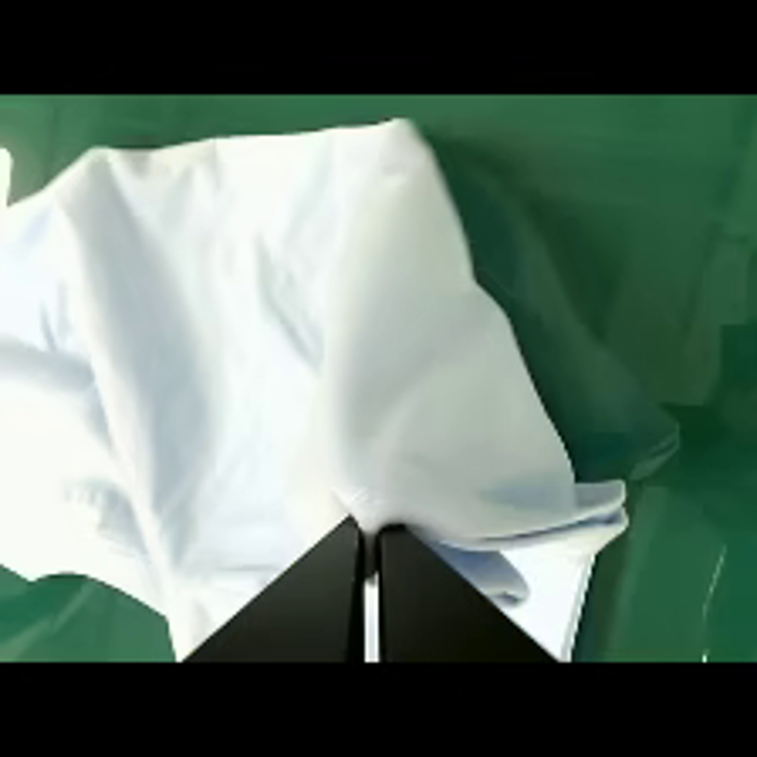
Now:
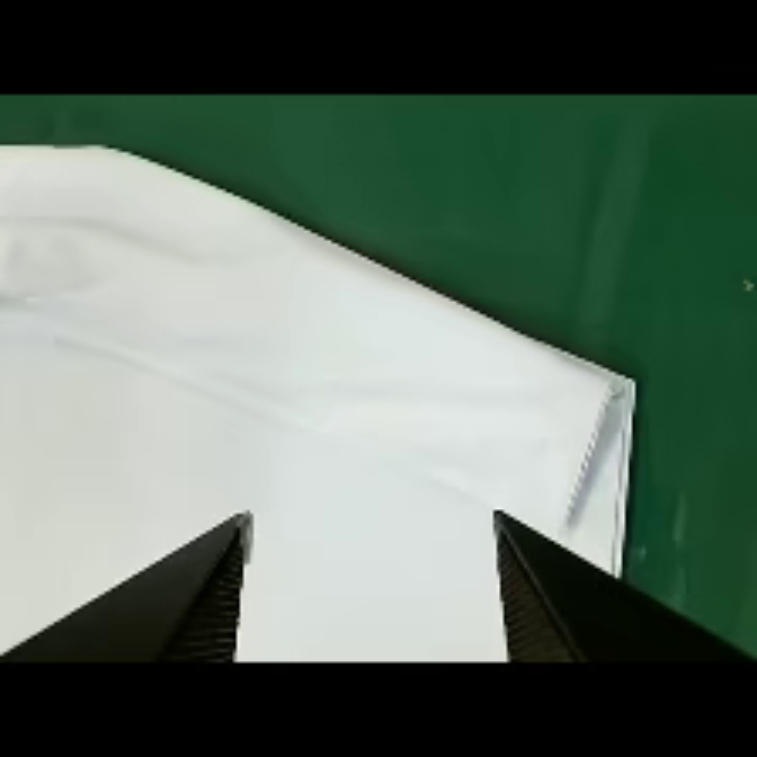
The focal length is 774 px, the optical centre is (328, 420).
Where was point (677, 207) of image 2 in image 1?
out of view
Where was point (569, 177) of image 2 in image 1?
out of view
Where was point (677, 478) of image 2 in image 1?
out of view
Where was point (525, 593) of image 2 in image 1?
on the gripper
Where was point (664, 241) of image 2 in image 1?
out of view
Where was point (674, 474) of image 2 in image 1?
out of view
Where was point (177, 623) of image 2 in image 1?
on the gripper
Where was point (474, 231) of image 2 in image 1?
out of view
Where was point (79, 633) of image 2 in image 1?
on the gripper
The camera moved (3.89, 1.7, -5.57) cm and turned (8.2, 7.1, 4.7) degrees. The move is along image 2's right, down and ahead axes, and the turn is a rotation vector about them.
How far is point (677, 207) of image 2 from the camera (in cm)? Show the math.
Match in image 1: out of view, so can't triangulate
Depth by eye ≈ 35.9 cm
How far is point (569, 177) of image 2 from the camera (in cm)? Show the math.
Match in image 1: out of view, so can't triangulate
Depth by eye ≈ 37.1 cm
